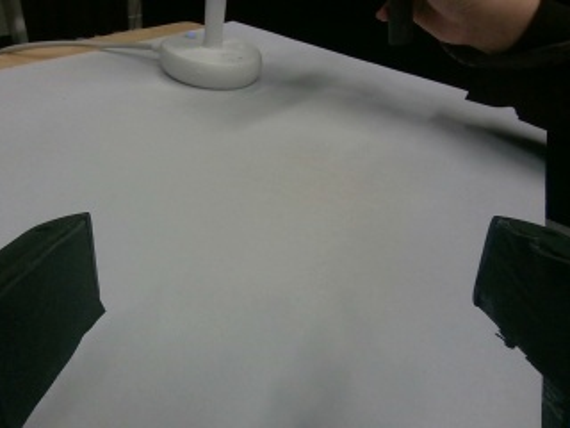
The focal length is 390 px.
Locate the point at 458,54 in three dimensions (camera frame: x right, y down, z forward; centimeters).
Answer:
(17.3, -16.1, 40.5)

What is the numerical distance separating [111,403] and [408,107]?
0.434 meters

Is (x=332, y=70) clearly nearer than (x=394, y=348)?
No

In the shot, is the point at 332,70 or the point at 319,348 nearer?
the point at 319,348

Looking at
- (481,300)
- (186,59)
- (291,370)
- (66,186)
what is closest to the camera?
(481,300)

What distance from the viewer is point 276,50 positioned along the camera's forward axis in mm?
569

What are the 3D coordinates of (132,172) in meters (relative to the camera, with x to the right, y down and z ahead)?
(-0.112, -0.031, 0.274)

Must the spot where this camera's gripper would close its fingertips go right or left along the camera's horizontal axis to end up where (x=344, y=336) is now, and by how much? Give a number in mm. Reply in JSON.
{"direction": "right", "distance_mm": 31}

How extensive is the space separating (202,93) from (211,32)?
7.6cm

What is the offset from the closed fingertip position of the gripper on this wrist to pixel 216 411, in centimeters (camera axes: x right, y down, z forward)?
(-2.7, 7.3, 4.2)

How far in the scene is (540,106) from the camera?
1.258 ft

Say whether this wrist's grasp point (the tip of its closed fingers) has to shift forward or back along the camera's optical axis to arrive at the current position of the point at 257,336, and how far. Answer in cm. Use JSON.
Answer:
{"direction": "forward", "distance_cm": 7.4}

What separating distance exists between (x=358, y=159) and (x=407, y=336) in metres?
0.181

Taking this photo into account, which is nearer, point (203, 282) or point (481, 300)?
point (481, 300)

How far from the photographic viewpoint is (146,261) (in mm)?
210

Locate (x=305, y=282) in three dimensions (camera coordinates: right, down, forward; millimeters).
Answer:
(11, 39, 221)

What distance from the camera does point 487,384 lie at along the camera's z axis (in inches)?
7.60

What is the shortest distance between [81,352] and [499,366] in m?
0.201

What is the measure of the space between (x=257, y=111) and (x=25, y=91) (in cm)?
22.0

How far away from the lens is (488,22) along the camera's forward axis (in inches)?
14.27

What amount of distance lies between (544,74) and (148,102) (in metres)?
0.367

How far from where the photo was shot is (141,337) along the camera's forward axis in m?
0.173

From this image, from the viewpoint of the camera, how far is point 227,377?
0.168m

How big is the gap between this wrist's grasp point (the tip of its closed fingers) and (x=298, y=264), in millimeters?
120

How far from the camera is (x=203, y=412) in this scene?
0.154m

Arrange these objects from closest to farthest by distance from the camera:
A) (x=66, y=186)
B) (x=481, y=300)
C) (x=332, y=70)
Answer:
1. (x=481, y=300)
2. (x=66, y=186)
3. (x=332, y=70)

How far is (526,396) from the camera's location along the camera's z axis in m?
0.192
